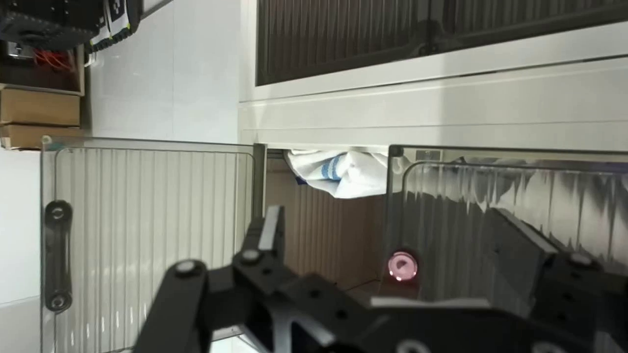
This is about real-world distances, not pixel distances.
point 292,223 to point 189,203 straight line - 6.0 inches
point 613,306 to point 158,299 straight line - 5.4 inches
point 21,231 to point 18,250 straight line - 4.2 inches
estimated depth of point 158,299 - 3.7 inches
